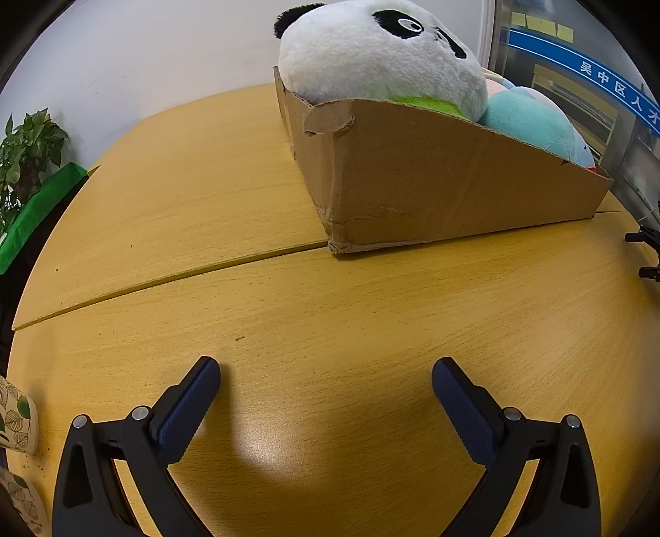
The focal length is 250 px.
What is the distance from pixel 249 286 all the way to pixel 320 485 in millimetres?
111

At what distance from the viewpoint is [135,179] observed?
210 mm

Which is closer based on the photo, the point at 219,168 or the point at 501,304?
the point at 501,304

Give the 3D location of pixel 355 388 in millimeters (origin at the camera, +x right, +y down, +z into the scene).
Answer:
(13, 49, 111)

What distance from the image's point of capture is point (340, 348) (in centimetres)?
12.2

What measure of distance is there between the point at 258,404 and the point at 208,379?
0.087ft

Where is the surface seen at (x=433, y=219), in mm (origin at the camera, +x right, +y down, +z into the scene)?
(63, -39, 139)

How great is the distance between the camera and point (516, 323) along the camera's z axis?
12.9cm

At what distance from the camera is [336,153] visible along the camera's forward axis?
0.109 m

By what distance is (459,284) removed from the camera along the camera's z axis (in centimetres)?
14.5

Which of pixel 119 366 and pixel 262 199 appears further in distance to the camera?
pixel 262 199

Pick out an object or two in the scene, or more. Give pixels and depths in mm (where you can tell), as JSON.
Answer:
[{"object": "teal plush", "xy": [532, 120]}, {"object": "yellow wooden table", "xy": [289, 298], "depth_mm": 138}, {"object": "white panda", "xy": [380, 54]}, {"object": "potted plant", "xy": [25, 145]}, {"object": "cardboard box", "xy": [454, 186], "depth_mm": 125}, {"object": "green cover", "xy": [37, 207]}]

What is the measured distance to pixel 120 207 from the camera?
0.183m

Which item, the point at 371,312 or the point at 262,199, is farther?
the point at 262,199

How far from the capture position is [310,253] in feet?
0.506

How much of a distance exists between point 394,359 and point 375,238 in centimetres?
6.9

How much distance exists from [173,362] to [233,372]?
0.036m

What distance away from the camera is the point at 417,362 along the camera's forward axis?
118mm
